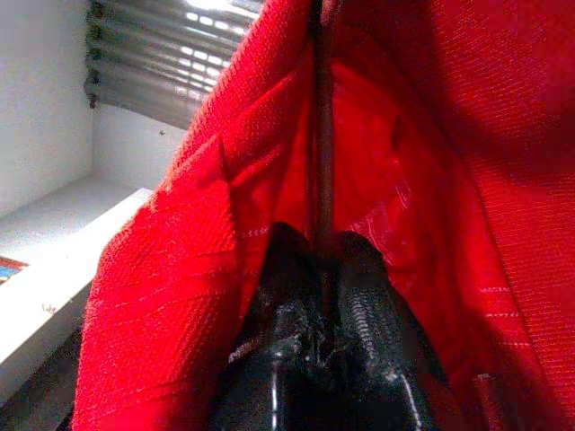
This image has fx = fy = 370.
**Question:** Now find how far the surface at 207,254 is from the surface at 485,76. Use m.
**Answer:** About 0.084 meters

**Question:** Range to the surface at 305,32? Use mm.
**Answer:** About 75 millimeters

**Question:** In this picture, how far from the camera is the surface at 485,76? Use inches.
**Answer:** About 3.7 inches

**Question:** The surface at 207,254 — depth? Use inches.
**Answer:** About 2.3 inches

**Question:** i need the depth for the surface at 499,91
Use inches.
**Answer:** About 3.6 inches

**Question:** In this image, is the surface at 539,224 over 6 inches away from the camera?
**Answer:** No

